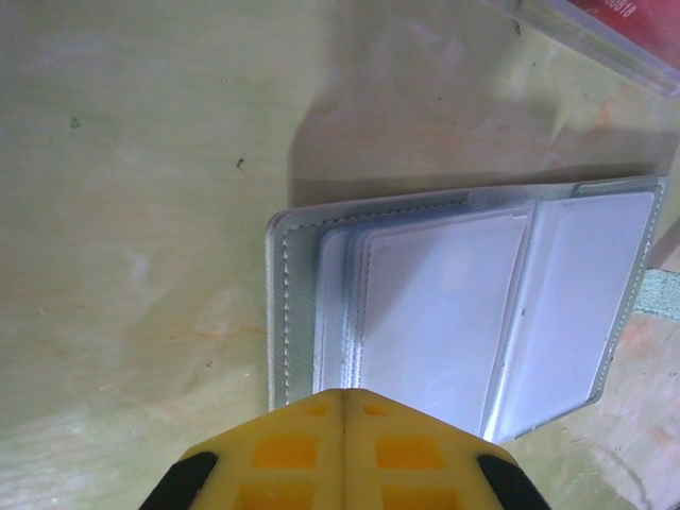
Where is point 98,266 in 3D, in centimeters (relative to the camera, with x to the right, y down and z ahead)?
(-4.5, 0.2, 7.8)

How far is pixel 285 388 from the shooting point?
0.106m

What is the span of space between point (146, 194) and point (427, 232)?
6.1cm

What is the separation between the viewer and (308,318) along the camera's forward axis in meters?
0.099

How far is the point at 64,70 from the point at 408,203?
0.241 ft

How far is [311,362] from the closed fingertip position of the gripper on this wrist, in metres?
0.012

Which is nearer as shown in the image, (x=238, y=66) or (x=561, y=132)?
(x=238, y=66)

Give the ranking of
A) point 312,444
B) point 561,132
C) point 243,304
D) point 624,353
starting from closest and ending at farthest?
point 312,444 < point 243,304 < point 561,132 < point 624,353

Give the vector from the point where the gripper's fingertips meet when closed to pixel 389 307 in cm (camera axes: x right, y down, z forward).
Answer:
(1.1, -1.7, 0.6)

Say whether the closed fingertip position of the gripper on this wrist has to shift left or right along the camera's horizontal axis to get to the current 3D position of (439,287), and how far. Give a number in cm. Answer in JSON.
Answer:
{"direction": "right", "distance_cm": 2.4}

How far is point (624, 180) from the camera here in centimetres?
14.5

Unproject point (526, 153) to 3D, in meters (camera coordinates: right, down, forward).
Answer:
(0.055, -0.030, 0.122)

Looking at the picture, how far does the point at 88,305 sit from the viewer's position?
0.261 feet

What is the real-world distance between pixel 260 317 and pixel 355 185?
0.038m

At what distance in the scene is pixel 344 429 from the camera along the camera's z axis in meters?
0.072

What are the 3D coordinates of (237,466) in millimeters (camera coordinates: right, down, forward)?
(-15, 31, 61)

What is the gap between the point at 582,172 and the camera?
0.453ft

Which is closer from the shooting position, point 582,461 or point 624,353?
point 624,353

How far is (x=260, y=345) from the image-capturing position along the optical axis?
0.101 m

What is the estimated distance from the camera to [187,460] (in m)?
0.063

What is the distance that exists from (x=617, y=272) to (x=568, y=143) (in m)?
0.059

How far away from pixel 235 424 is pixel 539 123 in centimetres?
11.8

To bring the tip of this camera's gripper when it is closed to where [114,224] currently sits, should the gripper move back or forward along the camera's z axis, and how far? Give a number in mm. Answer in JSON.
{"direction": "back", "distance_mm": 18}

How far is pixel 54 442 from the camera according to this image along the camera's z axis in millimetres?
85

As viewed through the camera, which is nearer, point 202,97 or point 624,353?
point 202,97

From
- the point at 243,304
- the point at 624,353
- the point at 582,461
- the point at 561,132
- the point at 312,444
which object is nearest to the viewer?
the point at 312,444
